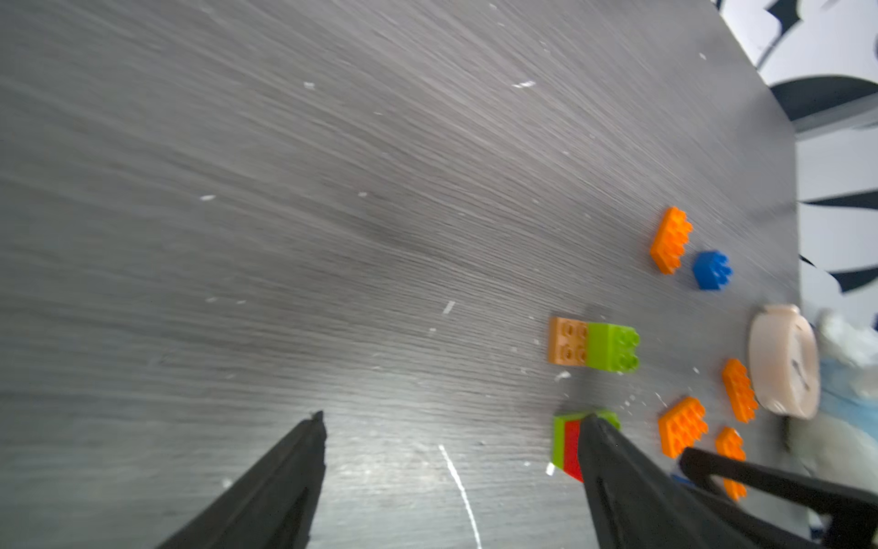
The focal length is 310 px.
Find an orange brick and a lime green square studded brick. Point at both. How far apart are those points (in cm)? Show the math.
Orange brick: at (681, 424), depth ≈ 29.3 cm
Lime green square studded brick: at (614, 341), depth ≈ 22.3 cm
Difference in the image plane ≈ 13.7 cm
Depth difference = 29.3 − 22.3 = 7.0 cm
Distance = √(difference in the image plane² + depth difference²) = √(13.7² + 7.0²) = 15.4 cm
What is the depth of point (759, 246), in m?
0.463
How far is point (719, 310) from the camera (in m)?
0.377
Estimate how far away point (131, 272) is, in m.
0.122
